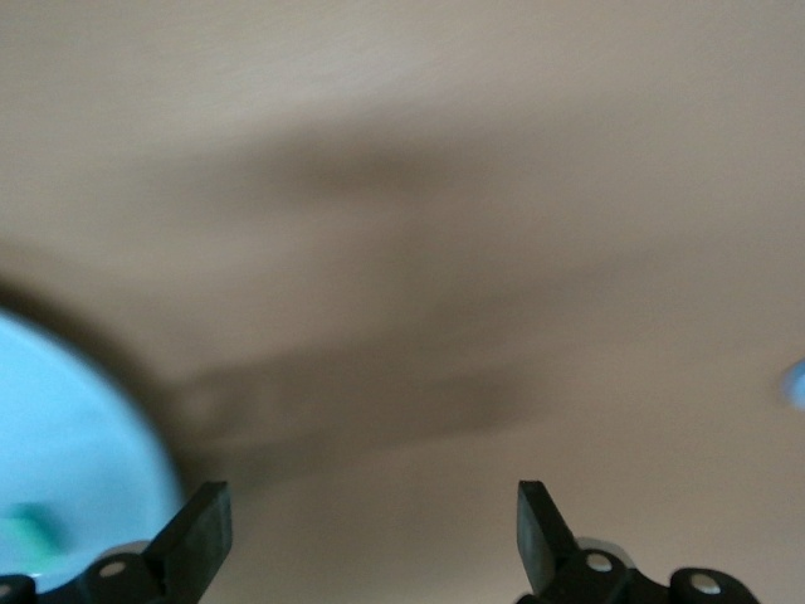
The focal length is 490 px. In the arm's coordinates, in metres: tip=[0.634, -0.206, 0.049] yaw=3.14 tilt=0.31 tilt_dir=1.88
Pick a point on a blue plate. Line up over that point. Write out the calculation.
Blue plate: at (63, 427)
Where the gripper would land: (370, 399)
Gap right in the image ≈ -0.126 m
Gap up in the image ≈ 0.003 m
Image right, in the arm's axes = (cos(yaw), sin(yaw)) = (cos(3.14), sin(3.14)) = (-1.000, 0.002)
Image up, in the arm's axes = (-sin(yaw), cos(yaw)) = (-0.002, -1.000)
Move = gap right * image right + gap up * image up = -0.126 * (-1.000, 0.002) + 0.003 * (-0.002, -1.000) = (0.126, -0.003) m
New position = tip + move = (0.634, -0.206) + (0.126, -0.003) = (0.760, -0.209) m
Length of the move = sqrt(0.126^2 + (-0.003)^2) = 0.126 m
Already lined up (within 0.02 m)? 0.126 >= 0.02, so no
